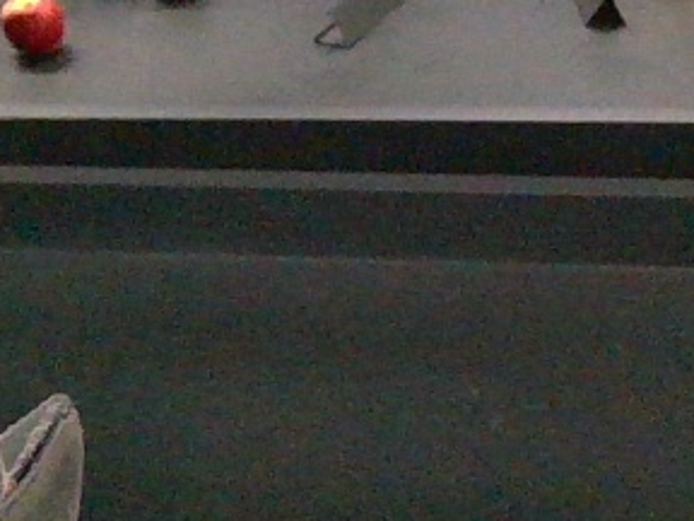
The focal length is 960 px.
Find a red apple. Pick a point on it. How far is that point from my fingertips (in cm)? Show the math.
Where the fingertips would meet: pixel (470, 439), depth ≈ 10.0 cm
Red apple: pixel (34, 20), depth ≈ 111.5 cm
Ahead = object depth − fingertip depth = 111.5 − 10.0 = 101.5 cm
Right of the fingertips ≈ -42.8 cm
Down from the fingertips ≈ -25.9 cm
Distance = √(ahead² + right² + down²) = √(101.5² + (-42.8)² + (-25.9)²) = 113.2 cm
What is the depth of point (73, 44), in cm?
116.1
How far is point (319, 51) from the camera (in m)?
1.136
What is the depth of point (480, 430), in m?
0.660
